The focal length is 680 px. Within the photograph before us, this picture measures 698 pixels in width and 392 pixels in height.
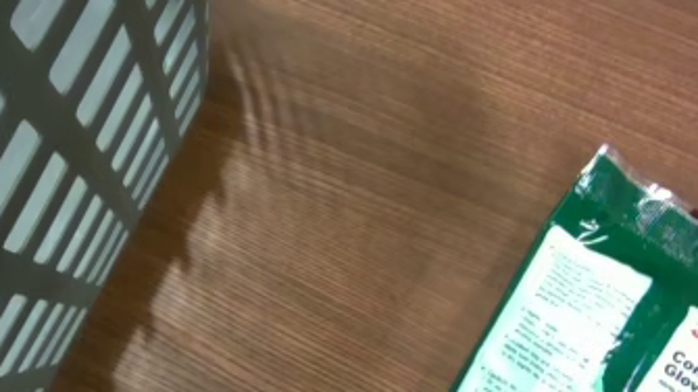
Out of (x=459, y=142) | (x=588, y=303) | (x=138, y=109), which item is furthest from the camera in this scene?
(x=459, y=142)

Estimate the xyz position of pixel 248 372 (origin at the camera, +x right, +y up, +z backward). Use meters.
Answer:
(-0.048, -0.084, -0.315)

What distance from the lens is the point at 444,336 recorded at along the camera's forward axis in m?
0.327

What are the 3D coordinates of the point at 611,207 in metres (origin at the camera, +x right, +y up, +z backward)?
(0.127, -0.006, -0.344)

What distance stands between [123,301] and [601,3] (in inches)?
11.53

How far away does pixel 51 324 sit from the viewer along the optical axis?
0.260m

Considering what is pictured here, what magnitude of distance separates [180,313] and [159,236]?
0.131 feet

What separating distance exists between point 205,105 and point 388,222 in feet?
0.366

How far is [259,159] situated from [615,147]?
0.594 ft

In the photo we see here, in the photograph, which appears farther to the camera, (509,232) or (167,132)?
(509,232)

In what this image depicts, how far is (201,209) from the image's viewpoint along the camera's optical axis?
1.093ft

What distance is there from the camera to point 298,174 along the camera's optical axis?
0.342m

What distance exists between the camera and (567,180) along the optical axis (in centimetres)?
35.3

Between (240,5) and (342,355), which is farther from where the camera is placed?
(240,5)

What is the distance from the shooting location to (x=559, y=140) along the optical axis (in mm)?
358

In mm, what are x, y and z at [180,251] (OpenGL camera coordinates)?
(-84, -27, -327)

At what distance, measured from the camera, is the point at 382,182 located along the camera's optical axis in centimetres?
34.4

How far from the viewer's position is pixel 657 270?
1.097ft

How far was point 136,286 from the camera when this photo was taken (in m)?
0.321

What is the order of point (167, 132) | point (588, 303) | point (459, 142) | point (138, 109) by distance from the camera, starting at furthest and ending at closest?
point (459, 142) > point (588, 303) > point (167, 132) > point (138, 109)

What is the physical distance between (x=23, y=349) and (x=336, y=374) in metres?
0.142

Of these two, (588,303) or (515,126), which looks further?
(515,126)

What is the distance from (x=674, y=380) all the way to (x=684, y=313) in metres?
0.032
